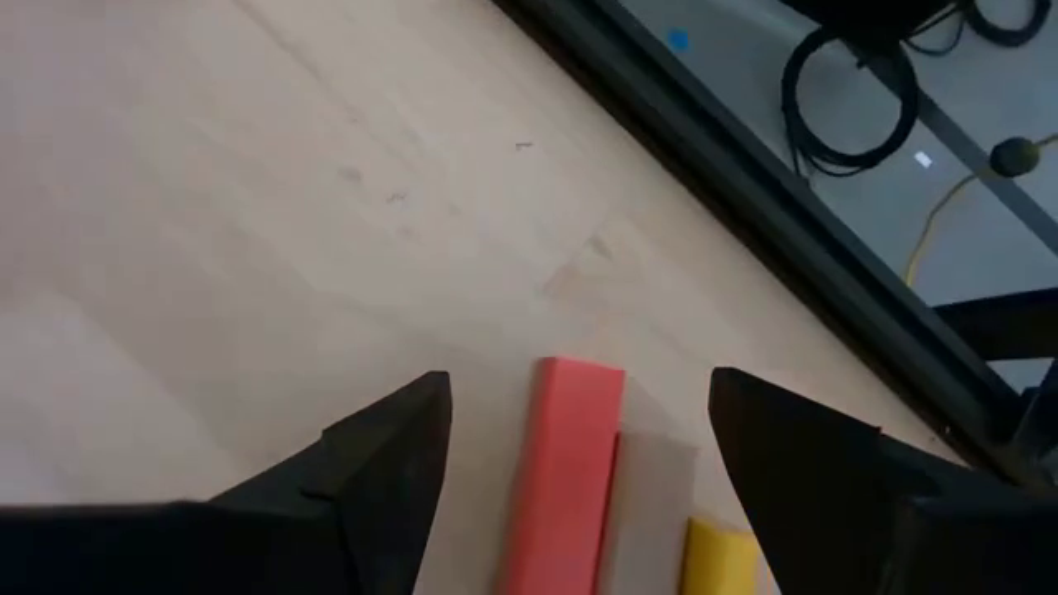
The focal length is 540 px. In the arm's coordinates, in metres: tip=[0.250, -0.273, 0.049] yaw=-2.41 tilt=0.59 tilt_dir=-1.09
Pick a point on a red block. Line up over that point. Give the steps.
Red block: at (562, 471)
Going straight down, the gripper lands at: (539, 398)
Gap right in the image: about 0.007 m
Gap up in the image: about -0.021 m
Image right, in the arm's axes = (cos(yaw), sin(yaw)) = (cos(-2.41), sin(-2.41)) = (-0.744, -0.668)
Image up, in the arm's axes = (-sin(yaw), cos(yaw)) = (0.668, -0.744)
Move = gap right * image right + gap up * image up = 0.007 * (-0.744, -0.668) + (-0.021) * (0.668, -0.744) = (-0.019, 0.011) m
Goal = tip + move = (0.250, -0.273) + (-0.019, 0.011) = (0.231, -0.262) m
Length of the move = sqrt((-0.019)^2 + 0.011^2) = 0.022 m
Lined up before the move (within 0.02 m)? 0.022 >= 0.02, so no
